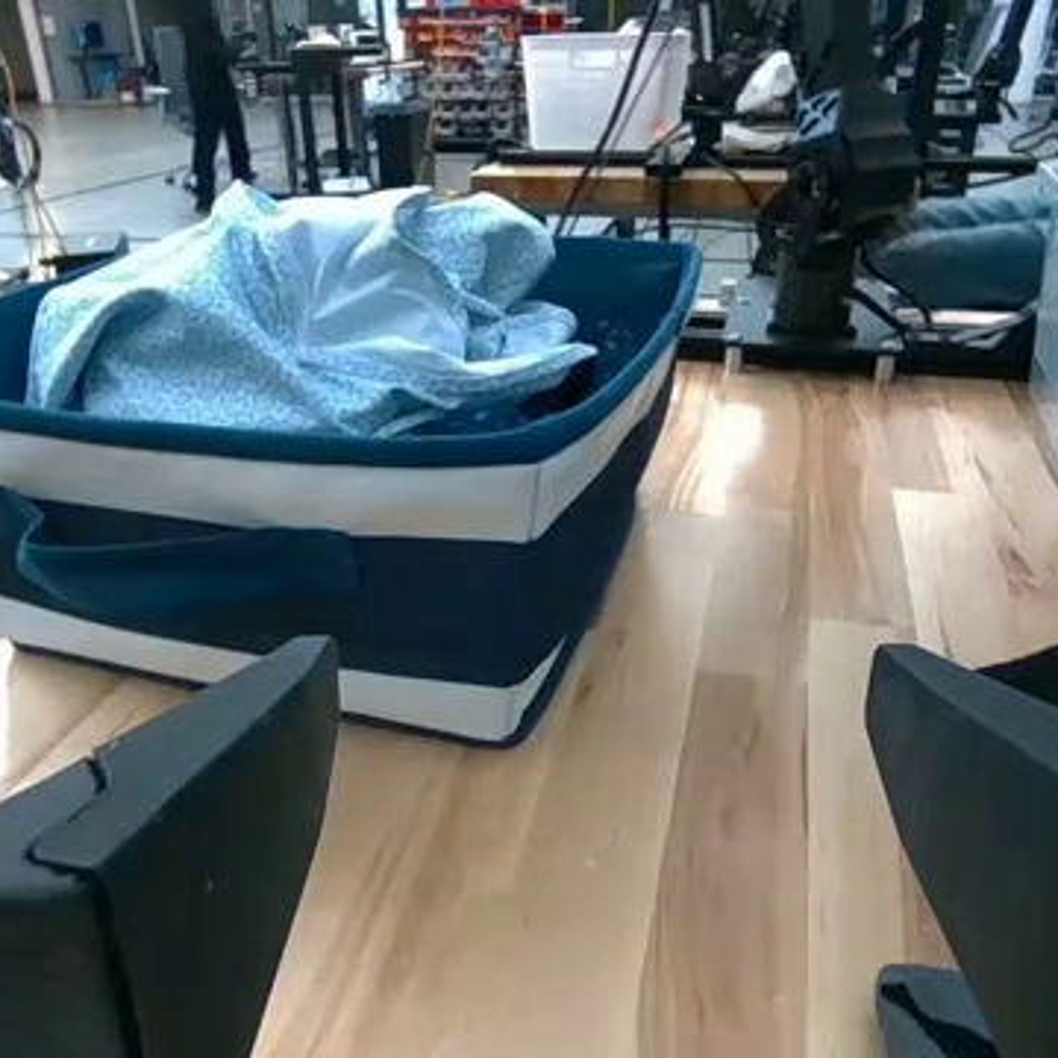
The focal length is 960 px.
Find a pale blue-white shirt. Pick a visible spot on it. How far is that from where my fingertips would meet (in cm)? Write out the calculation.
Where the fingertips would meet: at (610, 705), depth: about 11.0 cm
Pale blue-white shirt: at (336, 295), depth: about 37.3 cm
Ahead = object depth - fingertip depth = 37.3 - 11.0 = 26.3 cm
Right of the fingertips: about -8.3 cm
Down from the fingertips: about -11.4 cm
Straight-line distance = sqrt(ahead^2 + right^2 + down^2) = sqrt(26.3^2 + (-8.3)^2 + (-11.4)^2) = 29.8 cm
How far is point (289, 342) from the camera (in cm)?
36.6
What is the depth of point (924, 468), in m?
0.559
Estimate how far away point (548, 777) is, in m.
0.335
